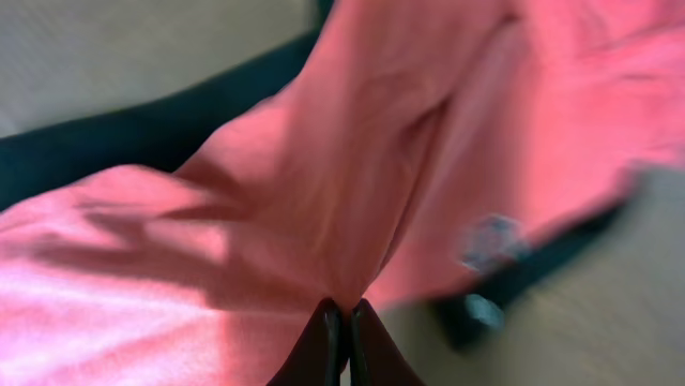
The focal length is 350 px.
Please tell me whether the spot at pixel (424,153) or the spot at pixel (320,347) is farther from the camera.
The spot at pixel (424,153)
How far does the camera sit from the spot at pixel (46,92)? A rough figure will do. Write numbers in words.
Eight inches
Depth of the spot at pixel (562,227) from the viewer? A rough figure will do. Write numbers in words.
Eleven inches
